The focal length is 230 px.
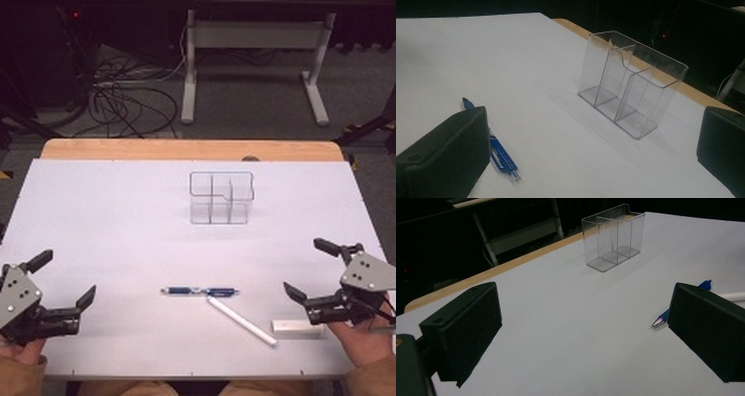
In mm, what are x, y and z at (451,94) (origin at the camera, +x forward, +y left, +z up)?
(322, 169, 6)

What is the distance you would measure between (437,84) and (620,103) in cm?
26.9

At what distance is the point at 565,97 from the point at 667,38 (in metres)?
2.08

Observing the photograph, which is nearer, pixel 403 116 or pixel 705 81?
pixel 403 116

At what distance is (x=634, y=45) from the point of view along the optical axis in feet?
1.09

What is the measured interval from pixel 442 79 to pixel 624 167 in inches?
11.60

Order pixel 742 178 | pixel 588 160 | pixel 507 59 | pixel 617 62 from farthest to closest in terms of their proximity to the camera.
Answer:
1. pixel 507 59
2. pixel 617 62
3. pixel 588 160
4. pixel 742 178

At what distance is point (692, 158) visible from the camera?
29.9 centimetres

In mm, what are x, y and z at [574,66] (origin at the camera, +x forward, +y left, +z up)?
(461, -9, 65)

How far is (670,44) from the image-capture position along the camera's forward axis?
2.13m

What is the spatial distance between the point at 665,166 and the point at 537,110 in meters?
0.18

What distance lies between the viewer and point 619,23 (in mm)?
1721

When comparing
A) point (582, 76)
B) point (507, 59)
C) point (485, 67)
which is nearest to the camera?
point (582, 76)

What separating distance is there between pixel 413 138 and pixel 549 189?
0.522ft

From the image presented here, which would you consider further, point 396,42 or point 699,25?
point 699,25

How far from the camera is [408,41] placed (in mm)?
426

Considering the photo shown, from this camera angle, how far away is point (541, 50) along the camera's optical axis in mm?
496

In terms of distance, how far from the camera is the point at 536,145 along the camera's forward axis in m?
0.27

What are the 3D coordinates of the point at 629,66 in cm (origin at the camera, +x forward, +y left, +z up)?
(34.5, -8.9, 4.9)

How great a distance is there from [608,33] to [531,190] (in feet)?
0.81

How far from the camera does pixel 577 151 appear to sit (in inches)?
10.87

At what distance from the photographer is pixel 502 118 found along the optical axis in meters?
0.30

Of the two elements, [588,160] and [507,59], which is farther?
[507,59]
